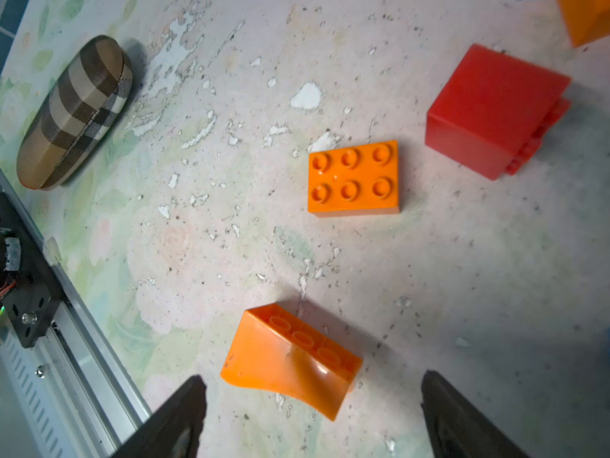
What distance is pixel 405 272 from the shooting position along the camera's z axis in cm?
13.8

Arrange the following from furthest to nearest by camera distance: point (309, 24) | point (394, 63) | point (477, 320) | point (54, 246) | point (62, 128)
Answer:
point (54, 246), point (62, 128), point (309, 24), point (394, 63), point (477, 320)

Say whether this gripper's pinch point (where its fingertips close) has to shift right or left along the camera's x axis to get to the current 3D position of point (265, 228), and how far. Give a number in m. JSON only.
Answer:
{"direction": "left", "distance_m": 0.028}

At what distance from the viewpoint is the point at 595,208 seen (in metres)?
0.111

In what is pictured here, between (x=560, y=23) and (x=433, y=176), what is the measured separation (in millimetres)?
86

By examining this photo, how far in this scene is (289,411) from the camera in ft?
0.505

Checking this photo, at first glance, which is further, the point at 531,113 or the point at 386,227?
the point at 386,227

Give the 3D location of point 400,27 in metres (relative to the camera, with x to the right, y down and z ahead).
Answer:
(0.057, -0.112, 0.156)

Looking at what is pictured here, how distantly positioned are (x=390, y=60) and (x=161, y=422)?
190 millimetres

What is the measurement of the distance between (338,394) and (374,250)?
0.232 feet

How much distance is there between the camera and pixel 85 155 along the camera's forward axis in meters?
0.256

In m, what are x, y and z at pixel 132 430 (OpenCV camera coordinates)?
(-0.141, 0.153, 0.205)

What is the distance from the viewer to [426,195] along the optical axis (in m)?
0.139

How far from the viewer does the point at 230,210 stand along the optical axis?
19.0 cm

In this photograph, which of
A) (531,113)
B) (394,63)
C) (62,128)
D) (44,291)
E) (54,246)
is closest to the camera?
(531,113)

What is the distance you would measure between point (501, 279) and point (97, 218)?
32.7 cm

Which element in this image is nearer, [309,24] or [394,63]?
[394,63]

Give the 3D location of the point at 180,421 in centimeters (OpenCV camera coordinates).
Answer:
(-3.8, 5.4, 7.6)

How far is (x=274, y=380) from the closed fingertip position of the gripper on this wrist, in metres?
0.041

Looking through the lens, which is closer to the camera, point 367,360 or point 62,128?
point 367,360

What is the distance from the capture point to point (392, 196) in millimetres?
126

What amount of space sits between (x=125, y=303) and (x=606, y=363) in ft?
1.011

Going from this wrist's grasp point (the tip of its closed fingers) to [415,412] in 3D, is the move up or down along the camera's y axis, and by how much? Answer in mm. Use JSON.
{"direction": "down", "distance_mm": 34}

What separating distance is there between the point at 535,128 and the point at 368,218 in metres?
0.078

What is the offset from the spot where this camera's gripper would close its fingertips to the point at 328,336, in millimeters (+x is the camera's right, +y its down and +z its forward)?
(13, 6, 57)

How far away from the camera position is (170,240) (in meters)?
0.211

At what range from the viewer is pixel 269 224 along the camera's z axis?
17.6cm
